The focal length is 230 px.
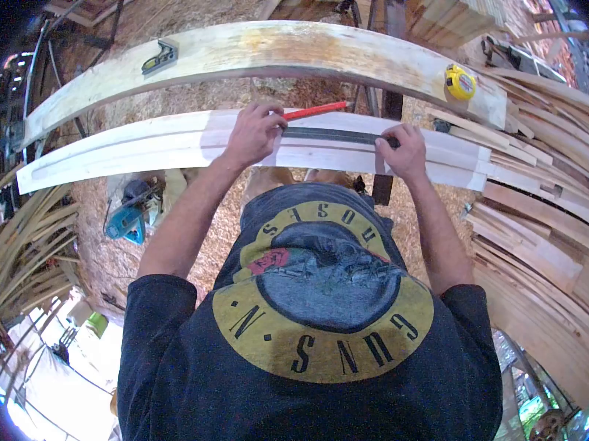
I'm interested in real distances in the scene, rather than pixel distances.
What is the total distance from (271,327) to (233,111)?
1.446 ft

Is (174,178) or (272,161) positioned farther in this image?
(174,178)

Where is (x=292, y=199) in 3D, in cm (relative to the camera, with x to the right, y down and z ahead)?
(-0.3, -3.0, 32.8)

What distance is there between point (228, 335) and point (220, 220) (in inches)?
52.60

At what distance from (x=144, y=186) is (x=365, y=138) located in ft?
2.48

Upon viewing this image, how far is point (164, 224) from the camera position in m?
0.30

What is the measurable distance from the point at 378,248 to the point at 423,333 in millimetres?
121

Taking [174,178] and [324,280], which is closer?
[324,280]

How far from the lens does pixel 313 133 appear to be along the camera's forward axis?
0.46m

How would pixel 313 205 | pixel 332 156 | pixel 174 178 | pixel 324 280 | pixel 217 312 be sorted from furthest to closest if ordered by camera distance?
pixel 174 178 > pixel 332 156 > pixel 313 205 > pixel 324 280 > pixel 217 312

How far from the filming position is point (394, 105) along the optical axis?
0.47 metres

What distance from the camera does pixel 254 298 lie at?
7.31 inches

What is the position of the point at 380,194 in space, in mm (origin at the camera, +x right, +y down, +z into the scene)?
(227, -71, 572)

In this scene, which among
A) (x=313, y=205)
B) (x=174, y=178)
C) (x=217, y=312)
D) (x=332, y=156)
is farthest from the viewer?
(x=174, y=178)

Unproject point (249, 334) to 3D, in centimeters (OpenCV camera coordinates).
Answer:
(-3.6, 8.8, 15.7)

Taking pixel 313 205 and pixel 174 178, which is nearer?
pixel 313 205

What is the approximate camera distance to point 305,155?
1.616 feet

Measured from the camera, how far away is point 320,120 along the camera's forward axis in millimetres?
455

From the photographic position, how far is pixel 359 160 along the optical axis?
1.613 feet

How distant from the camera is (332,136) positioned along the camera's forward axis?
0.47m

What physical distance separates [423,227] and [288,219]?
285 millimetres

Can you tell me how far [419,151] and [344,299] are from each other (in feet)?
1.18

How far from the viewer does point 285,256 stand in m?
0.24
